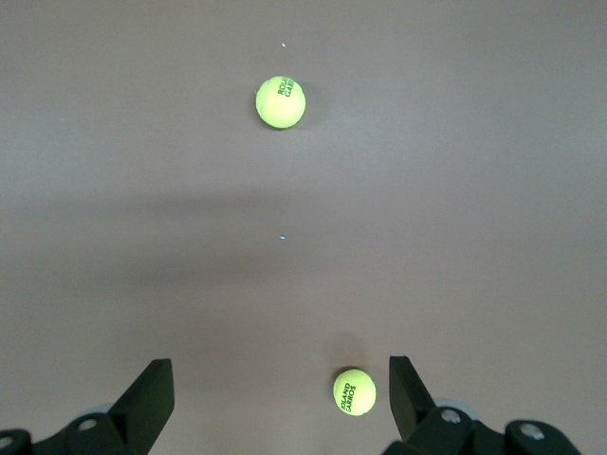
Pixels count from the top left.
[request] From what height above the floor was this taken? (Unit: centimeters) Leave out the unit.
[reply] 56.7
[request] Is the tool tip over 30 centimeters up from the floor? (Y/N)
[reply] Y.
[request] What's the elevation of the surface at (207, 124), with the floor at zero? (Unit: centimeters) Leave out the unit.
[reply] 0.0
